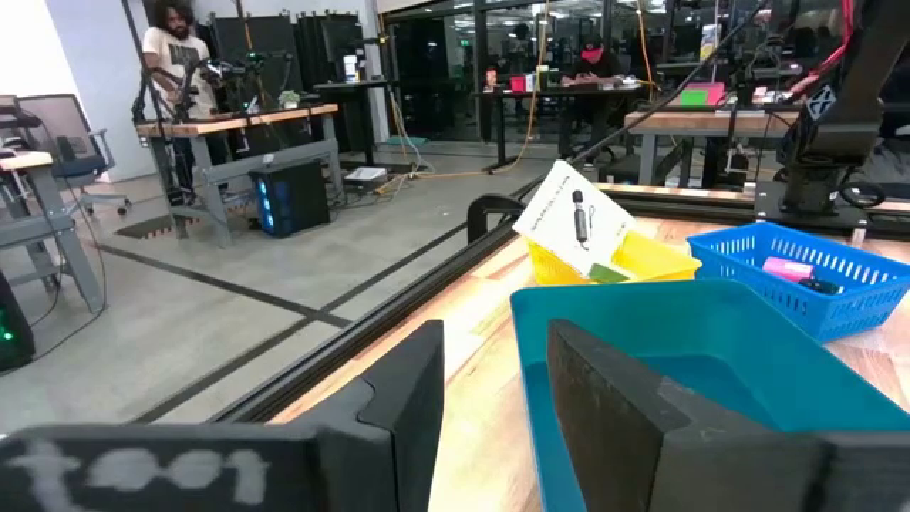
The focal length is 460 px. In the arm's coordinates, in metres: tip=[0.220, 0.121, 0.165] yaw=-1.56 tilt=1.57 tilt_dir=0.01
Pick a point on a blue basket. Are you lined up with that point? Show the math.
Blue basket: at (814, 310)
Spot straight below the gripper: below the image
Error right in the image ≈ 0.272 m
Error up in the image ≈ 0.244 m
Image right, in the arm's axes = (cos(yaw), sin(yaw)) = (cos(-1.56), sin(-1.56)) = (0.011, -1.000)
Image up, in the arm's axes = (-sin(yaw), cos(yaw)) = (1.000, 0.011)
Move = error right × image right + error up × image up = 0.272 × (0.011, -1.000) + 0.244 × (1.000, 0.011) = (0.247, -0.269) m
Goal = tip + move = (0.220, 0.121) + (0.247, -0.269) = (0.467, -0.148) m
Distance to move = √(0.247² + (-0.269)²) = 0.365 m
Lined up (within 0.02 m)? 0.365 ≥ 0.02, so no
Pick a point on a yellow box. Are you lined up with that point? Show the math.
Yellow box: at (646, 256)
Spot straight below the gripper: below the image
Error right in the image ≈ 0.180 m
Error up in the image ≈ 0.369 m
Image right, in the arm's axes = (cos(yaw), sin(yaw)) = (cos(-1.56), sin(-1.56)) = (0.011, -1.000)
Image up, in the arm's axes = (-sin(yaw), cos(yaw)) = (1.000, 0.011)
Move = error right × image right + error up × image up = 0.180 × (0.011, -1.000) + 0.369 × (1.000, 0.011) = (0.371, -0.176) m
Goal = tip + move = (0.220, 0.121) + (0.371, -0.176) = (0.591, -0.055) m
Distance to move = √(0.371² + (-0.176)²) = 0.411 m
Lined up (within 0.02 m)? 0.411 ≥ 0.02, so no
